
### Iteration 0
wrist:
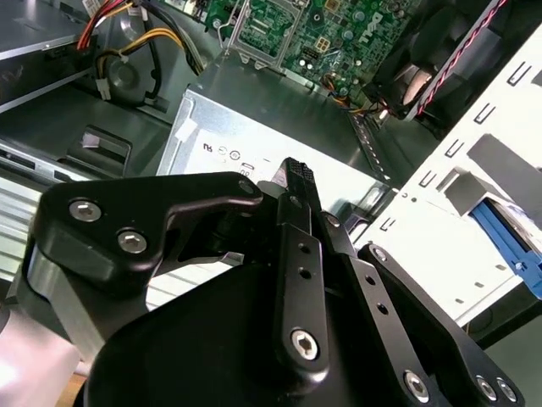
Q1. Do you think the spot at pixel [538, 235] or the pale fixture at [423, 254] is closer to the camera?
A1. spot at pixel [538, 235]

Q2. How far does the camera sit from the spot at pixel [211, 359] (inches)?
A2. 2.4

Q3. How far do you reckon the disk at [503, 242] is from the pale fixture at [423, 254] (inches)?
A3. 5.7


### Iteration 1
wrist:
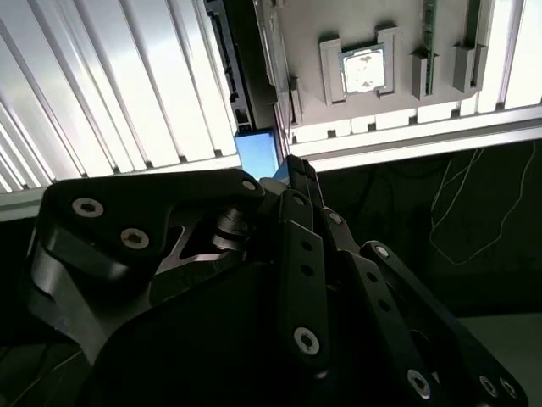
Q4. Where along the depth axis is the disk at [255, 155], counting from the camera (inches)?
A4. 7.1

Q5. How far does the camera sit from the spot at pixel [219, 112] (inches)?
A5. 13.0

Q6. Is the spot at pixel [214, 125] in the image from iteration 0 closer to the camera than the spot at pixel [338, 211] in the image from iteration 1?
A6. Yep.

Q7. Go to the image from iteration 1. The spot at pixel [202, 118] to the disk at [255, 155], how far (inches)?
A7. 6.9

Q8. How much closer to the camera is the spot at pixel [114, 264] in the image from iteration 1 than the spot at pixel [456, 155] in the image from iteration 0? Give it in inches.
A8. 4.6

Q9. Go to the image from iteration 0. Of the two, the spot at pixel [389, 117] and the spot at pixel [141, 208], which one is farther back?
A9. spot at pixel [389, 117]

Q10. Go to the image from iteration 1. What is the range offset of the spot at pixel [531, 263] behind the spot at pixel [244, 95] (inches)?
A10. 53.1

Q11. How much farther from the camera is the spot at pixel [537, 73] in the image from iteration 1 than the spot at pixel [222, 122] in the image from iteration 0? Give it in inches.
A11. 3.9

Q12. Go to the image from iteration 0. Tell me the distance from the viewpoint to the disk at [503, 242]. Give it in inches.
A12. 12.3

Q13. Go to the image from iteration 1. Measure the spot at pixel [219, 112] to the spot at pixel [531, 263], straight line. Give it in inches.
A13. 69.2

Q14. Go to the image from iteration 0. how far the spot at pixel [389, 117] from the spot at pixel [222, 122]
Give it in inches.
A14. 6.6

